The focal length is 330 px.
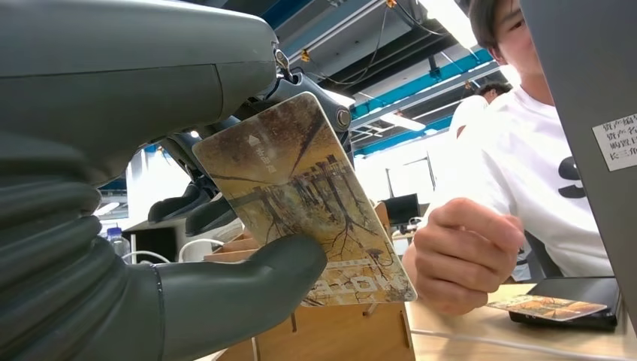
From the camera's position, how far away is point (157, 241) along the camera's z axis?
39.21 inches

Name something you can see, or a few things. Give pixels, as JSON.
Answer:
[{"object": "brown picture-printed plastic card", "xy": [300, 203]}]
